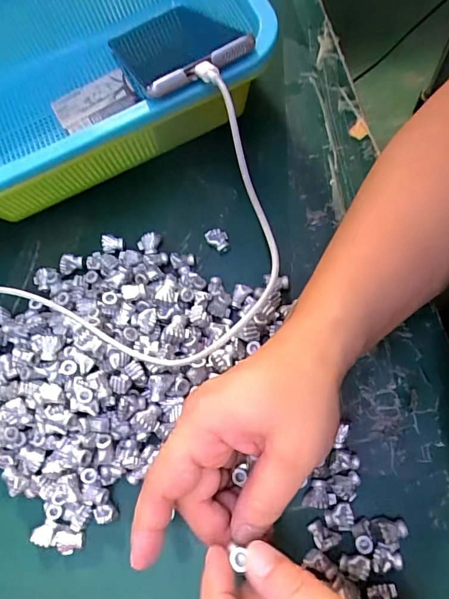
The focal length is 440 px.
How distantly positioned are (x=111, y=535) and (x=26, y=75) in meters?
0.37

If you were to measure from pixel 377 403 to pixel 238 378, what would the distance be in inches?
4.94

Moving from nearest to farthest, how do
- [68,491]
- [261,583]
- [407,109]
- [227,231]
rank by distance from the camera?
[261,583] < [68,491] < [227,231] < [407,109]

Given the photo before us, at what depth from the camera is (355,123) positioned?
1.183ft

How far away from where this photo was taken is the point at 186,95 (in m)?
0.28

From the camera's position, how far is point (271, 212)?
337 millimetres

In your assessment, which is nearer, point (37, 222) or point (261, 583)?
point (261, 583)

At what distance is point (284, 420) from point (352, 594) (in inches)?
5.17

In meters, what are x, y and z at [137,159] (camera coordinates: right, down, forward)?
(-0.068, -0.110, 0.348)

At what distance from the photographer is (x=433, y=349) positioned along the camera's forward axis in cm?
29.4

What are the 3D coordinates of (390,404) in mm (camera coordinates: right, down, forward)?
(107, 68, 286)

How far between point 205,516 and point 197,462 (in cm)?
3.4

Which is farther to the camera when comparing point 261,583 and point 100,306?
point 100,306

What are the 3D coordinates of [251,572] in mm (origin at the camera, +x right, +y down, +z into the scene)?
(12, 118, 192)

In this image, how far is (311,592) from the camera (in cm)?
18.1

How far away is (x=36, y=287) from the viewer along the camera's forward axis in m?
0.34

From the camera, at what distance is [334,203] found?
0.34 meters

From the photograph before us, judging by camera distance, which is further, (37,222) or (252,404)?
(37,222)

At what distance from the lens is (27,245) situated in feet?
1.17

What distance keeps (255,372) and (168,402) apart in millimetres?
100

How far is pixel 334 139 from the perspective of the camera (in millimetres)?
356

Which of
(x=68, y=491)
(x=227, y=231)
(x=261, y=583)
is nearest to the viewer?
(x=261, y=583)

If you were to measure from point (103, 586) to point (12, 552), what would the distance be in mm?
66
